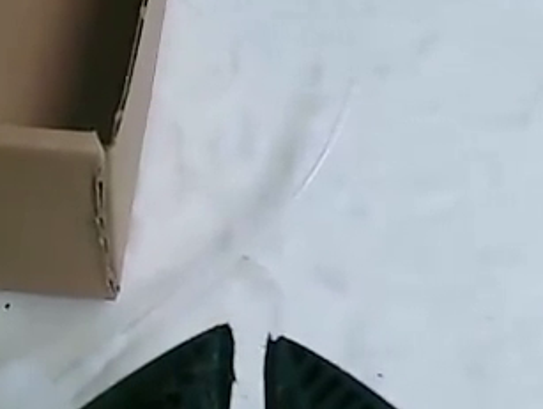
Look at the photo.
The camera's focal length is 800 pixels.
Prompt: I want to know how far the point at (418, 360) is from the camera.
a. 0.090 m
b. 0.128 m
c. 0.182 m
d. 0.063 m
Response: c

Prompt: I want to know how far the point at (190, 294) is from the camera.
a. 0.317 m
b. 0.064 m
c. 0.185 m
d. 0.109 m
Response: c

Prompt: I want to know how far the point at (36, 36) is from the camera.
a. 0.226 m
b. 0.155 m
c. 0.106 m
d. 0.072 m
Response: a

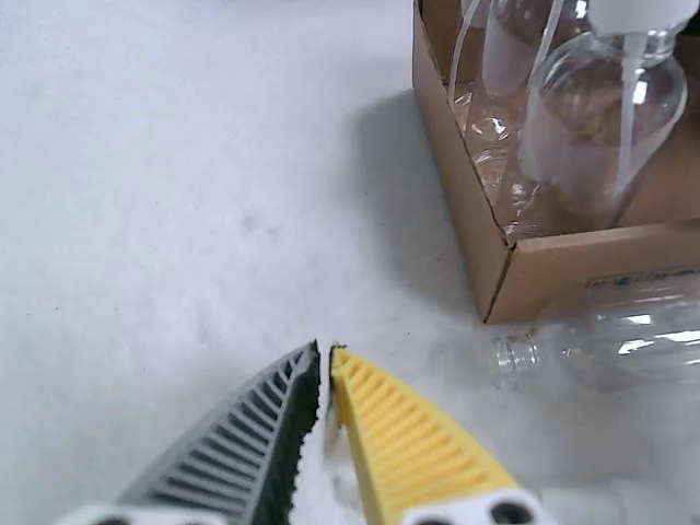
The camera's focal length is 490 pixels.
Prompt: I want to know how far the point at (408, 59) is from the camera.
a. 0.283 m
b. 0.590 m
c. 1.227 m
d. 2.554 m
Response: a

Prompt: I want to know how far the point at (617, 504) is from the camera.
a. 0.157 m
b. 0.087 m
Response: a

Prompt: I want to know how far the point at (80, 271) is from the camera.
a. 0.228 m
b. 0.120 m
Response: a

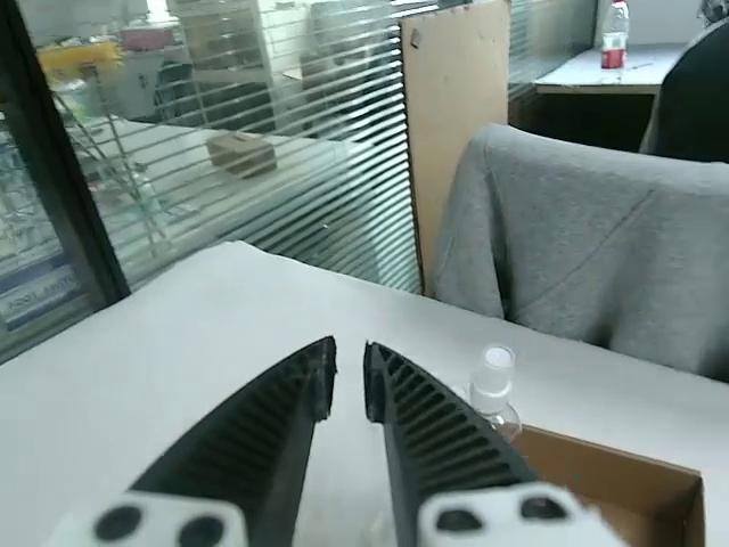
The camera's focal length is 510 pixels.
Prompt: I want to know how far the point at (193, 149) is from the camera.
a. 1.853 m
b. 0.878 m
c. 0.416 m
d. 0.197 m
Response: b

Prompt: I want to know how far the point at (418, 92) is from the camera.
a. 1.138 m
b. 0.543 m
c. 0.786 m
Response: a

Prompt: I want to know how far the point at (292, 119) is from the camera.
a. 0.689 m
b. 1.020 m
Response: b

